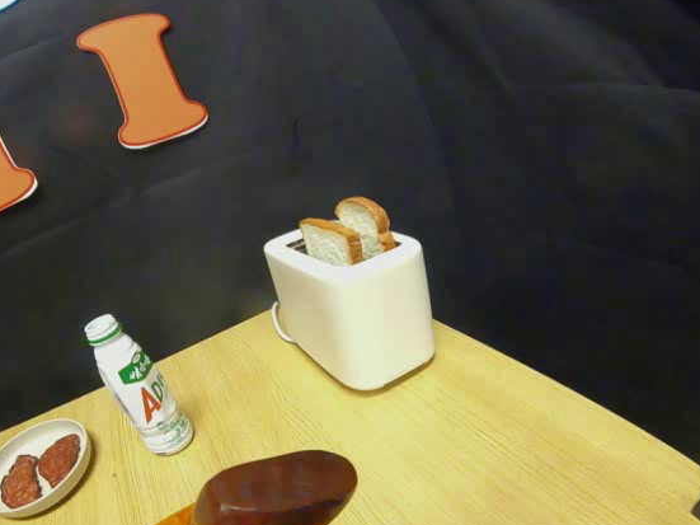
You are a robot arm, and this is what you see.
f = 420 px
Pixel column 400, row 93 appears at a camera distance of 33.5 in.
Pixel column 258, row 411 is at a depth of 18.0 in.
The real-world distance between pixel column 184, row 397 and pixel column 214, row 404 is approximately 2.4 in.
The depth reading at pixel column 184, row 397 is 20.1 in.
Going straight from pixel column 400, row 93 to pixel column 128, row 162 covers 23.6 in.
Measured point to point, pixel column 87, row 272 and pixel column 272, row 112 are 18.7 in apart.
